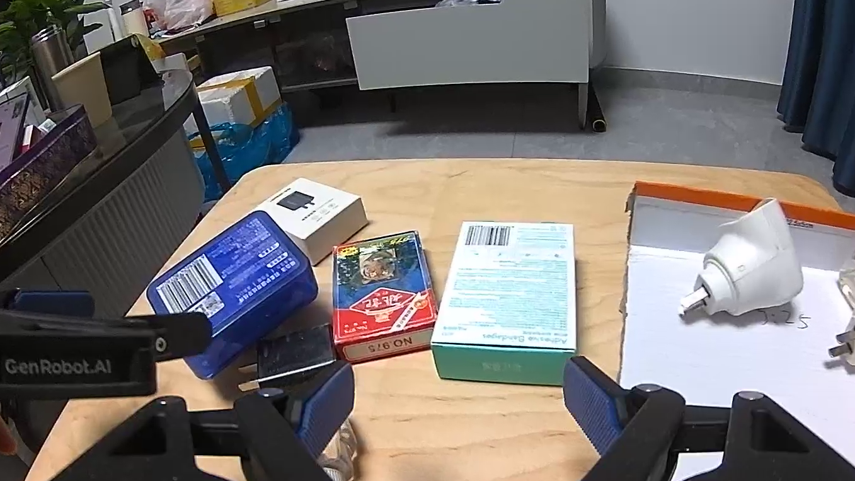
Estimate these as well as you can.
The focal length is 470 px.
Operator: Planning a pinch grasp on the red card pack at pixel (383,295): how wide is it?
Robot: 5.7 centimetres
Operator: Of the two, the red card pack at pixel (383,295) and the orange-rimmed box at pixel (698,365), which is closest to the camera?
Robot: the orange-rimmed box
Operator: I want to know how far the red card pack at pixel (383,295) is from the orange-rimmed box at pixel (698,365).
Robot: 17.8 centimetres
